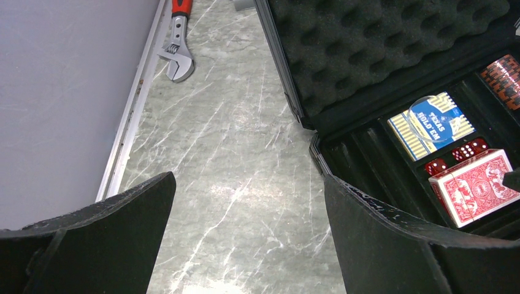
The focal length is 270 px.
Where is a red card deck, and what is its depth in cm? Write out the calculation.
Location: (471, 193)
Edges: (464, 161), (489, 213)
Size in the image = sqrt((489 - 464)^2 + (213 - 161)^2) = 58 px
Physical size: about 6.9 cm
Depth = focal length * physical size / size in the image = 270 * 6.9 / 58 = 32.1 cm
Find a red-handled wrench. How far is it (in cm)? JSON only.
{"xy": [176, 54], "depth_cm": 44.5}
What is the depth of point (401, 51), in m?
0.328
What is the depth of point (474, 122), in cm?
35.0
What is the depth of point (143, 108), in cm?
43.9
